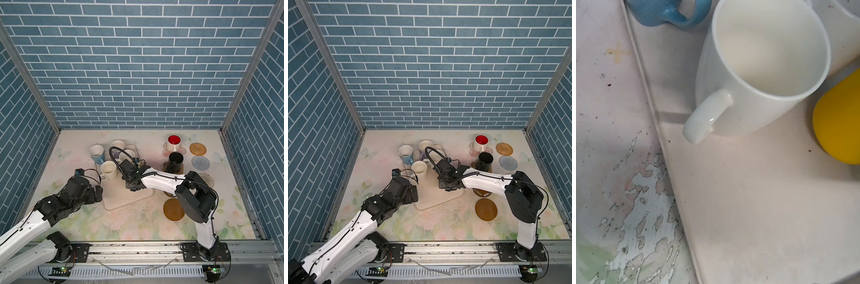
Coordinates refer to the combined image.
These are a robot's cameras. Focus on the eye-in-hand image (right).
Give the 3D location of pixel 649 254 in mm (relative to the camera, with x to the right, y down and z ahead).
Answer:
(-60, 92, 195)

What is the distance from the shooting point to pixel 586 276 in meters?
0.18

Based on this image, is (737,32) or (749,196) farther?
(749,196)

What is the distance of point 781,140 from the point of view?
0.26 meters

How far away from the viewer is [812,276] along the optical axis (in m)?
0.23

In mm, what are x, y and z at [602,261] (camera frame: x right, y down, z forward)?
(-97, 94, 183)

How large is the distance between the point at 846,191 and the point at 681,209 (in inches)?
7.08

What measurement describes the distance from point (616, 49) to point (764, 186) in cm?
20.0

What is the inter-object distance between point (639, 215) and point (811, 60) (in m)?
0.18

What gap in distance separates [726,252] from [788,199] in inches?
3.15

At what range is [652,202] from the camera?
0.21 m

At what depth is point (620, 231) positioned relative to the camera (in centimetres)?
19.3

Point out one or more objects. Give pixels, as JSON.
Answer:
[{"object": "cream-white ceramic mug", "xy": [755, 76]}]

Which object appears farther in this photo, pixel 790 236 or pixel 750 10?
pixel 790 236

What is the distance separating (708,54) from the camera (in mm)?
156

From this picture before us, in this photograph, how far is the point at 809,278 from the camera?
0.751 ft

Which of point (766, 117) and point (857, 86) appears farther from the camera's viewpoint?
point (857, 86)

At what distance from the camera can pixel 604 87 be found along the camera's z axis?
0.733 feet
